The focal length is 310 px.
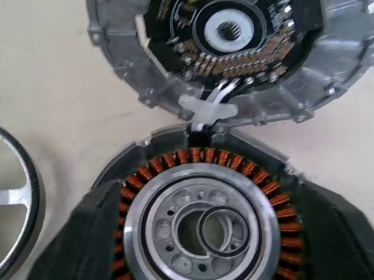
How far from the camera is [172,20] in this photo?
0.323 feet

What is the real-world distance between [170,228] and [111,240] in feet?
0.096

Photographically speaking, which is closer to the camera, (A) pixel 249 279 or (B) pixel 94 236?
(B) pixel 94 236

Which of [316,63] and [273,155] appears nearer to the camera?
[316,63]

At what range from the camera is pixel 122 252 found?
0.361 ft

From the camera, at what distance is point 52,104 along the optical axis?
0.182 metres

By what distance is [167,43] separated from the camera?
0.345ft

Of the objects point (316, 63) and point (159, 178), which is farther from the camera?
point (159, 178)

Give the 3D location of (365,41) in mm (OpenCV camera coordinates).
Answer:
(52, -28, 90)

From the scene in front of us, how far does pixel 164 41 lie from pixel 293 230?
83 mm

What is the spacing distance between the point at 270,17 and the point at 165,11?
1.27 inches

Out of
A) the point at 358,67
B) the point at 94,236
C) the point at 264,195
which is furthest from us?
the point at 264,195

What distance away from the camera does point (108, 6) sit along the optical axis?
0.310 ft

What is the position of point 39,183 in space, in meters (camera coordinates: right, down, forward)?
(-0.064, 0.019, 0.130)

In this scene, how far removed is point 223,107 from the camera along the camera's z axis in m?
0.121

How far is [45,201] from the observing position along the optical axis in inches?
5.39

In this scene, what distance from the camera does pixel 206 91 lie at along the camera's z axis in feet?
0.393

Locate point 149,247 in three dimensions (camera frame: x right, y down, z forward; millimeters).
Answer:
(-13, 38, 107)

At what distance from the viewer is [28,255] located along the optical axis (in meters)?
0.126

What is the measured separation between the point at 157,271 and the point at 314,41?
90 millimetres

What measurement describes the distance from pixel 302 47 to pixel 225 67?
0.026 metres

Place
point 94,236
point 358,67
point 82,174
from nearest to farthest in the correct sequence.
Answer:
point 94,236 < point 358,67 < point 82,174

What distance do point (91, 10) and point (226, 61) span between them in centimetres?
4.8
